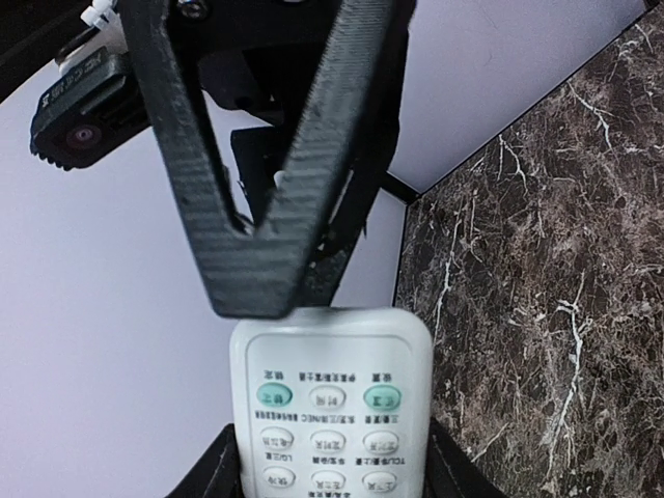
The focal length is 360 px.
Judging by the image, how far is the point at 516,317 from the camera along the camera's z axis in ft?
1.325

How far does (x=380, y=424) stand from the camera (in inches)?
2.90

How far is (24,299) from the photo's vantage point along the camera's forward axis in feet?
1.376

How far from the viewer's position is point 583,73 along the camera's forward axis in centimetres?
42.9

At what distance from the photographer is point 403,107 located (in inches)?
28.17

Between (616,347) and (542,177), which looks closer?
(616,347)

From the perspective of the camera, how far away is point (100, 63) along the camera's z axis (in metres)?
0.094

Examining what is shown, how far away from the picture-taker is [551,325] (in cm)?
34.8

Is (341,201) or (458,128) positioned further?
(458,128)

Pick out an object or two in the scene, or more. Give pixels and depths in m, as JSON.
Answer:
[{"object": "remote control", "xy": [330, 406], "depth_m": 0.075}]

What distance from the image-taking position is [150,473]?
413mm

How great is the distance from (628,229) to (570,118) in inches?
9.29

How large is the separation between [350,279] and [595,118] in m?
0.535

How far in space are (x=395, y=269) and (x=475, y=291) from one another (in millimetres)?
291

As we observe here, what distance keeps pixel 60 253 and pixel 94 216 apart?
0.091m

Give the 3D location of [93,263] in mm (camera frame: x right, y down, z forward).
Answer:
(-378, 21, 503)

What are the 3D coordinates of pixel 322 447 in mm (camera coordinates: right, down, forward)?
(0, 46, 75)

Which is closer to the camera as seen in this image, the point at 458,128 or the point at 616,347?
the point at 616,347
